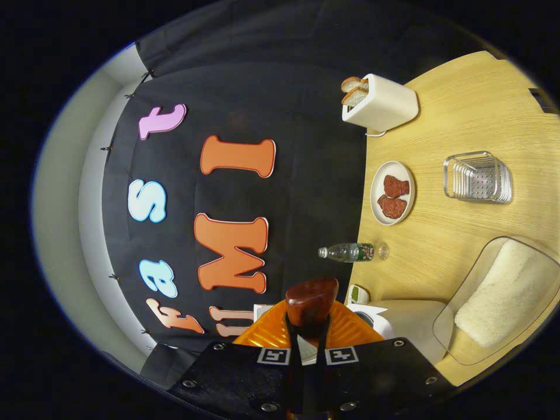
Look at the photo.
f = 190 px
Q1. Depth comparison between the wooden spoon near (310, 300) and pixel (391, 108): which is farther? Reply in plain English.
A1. The farther one is pixel (391, 108).

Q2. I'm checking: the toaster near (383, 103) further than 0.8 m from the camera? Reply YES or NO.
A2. NO

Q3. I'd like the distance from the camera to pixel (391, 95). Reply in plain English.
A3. Roughly 0.301 m from the viewpoint.

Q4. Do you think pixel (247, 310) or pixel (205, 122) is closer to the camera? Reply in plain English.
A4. Closer: pixel (205, 122)

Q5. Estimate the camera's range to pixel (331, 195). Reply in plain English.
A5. I'd estimate 0.705 m.

